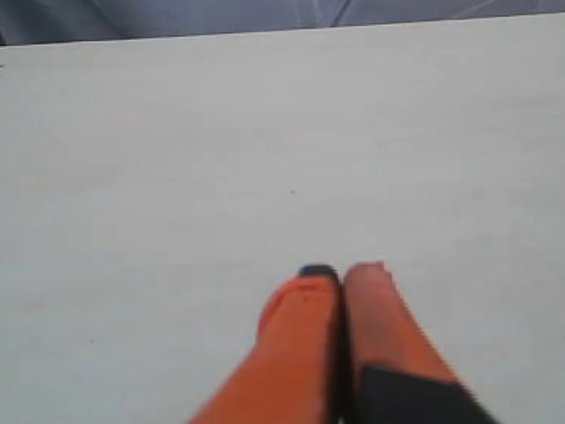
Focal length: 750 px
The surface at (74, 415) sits 34.5cm from the camera.
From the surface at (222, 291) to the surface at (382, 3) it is 50.5cm.
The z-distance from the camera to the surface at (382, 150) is 50.8cm.
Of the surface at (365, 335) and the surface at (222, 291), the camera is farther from the surface at (222, 291).
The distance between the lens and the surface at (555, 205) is 44.9cm.
